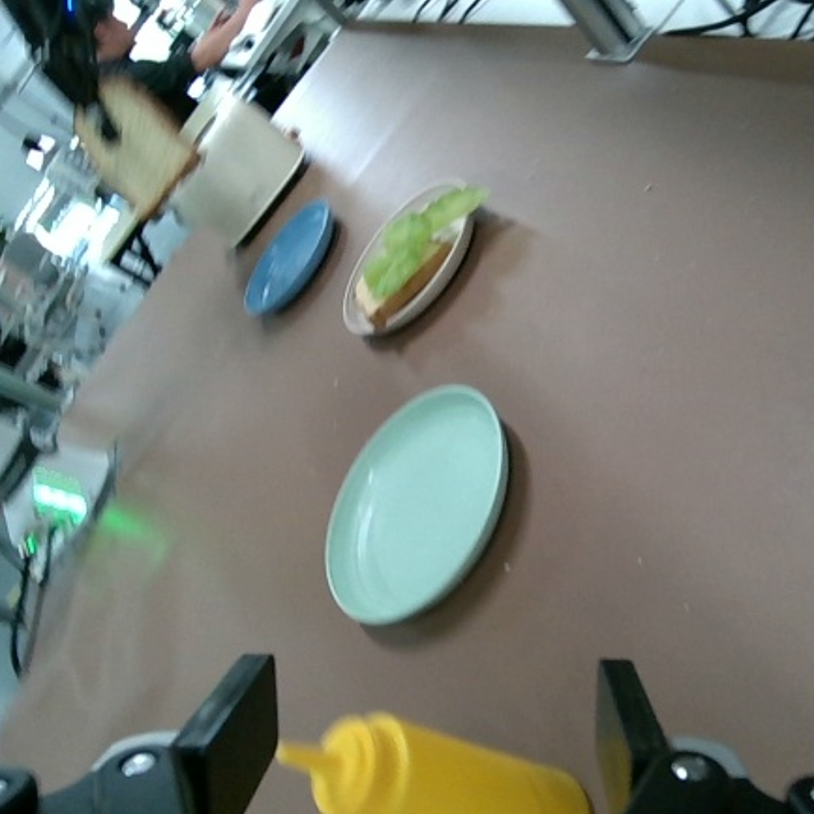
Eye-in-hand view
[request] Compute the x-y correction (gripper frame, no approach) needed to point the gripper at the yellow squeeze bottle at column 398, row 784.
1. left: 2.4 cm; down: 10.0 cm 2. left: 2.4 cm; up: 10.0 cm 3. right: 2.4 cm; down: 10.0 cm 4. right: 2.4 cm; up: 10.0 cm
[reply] 1
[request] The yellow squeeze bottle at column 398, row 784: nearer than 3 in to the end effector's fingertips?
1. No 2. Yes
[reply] 1
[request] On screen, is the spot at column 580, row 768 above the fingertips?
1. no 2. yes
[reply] 1
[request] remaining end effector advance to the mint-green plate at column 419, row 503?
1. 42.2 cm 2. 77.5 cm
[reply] 1
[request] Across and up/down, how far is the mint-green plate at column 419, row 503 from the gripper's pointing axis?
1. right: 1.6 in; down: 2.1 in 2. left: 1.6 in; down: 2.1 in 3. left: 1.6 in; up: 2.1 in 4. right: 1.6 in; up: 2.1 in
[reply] 2
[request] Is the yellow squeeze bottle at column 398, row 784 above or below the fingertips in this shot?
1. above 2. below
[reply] 2
